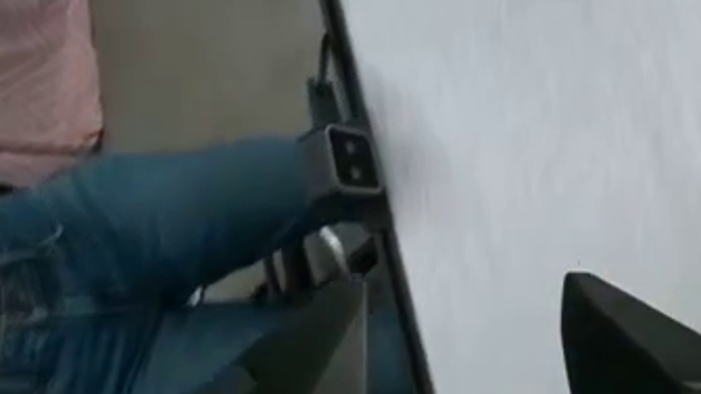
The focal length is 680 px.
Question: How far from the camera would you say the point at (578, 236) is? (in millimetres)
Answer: 367 millimetres.

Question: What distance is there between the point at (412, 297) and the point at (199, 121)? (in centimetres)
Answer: 154.4 centimetres.

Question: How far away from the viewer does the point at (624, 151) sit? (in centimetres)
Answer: 35.4 centimetres.

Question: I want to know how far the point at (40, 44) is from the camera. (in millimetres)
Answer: 1965 millimetres.

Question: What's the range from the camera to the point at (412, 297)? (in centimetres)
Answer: 43.4 centimetres.

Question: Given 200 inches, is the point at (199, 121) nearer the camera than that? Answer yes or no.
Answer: Yes.

